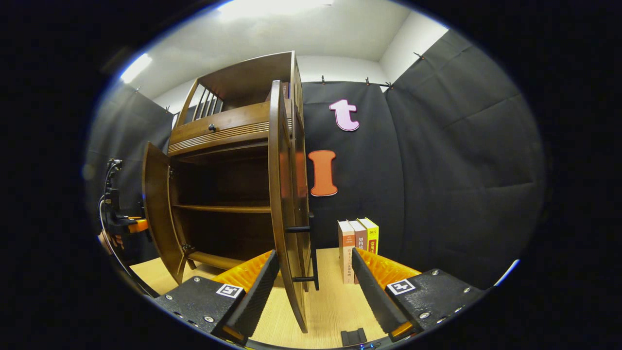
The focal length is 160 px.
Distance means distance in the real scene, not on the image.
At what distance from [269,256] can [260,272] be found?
0.029 m

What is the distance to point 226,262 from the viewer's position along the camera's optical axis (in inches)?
13.62

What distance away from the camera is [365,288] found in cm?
8.3

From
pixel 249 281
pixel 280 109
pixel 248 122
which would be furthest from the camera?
pixel 248 122

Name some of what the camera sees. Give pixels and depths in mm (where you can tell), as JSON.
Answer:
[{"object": "black cloth", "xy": [452, 165]}, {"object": "pale wooden table", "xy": [335, 301]}, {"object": "shoe cabinet", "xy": [228, 146], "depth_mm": 342}]

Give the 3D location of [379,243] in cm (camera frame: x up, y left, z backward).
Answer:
(-37.8, -34.6, -68.4)

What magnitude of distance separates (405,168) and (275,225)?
0.773 meters

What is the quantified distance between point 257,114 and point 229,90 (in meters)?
0.484

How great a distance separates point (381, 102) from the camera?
2.440 feet

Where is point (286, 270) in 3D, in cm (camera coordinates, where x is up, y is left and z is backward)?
(-9.3, 2.3, -11.5)

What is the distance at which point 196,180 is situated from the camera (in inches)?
19.93

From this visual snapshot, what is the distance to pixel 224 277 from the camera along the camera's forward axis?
0.078 m

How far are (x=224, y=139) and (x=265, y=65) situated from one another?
424mm

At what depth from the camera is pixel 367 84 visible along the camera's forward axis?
2.550ft

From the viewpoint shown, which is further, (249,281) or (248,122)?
(248,122)

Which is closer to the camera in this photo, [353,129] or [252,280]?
[252,280]

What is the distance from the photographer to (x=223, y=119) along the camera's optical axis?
0.344 meters

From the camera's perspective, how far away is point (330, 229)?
28.16 inches
